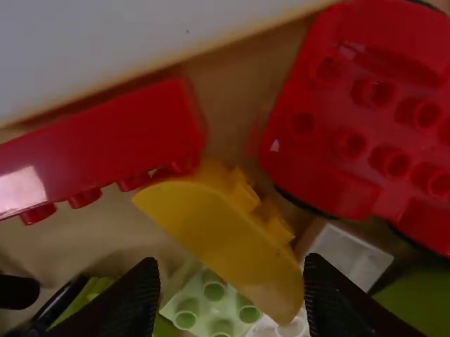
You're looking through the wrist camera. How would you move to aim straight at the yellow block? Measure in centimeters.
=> Left 0.2 cm / up 2.0 cm.
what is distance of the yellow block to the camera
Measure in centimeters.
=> About 7.9 cm.
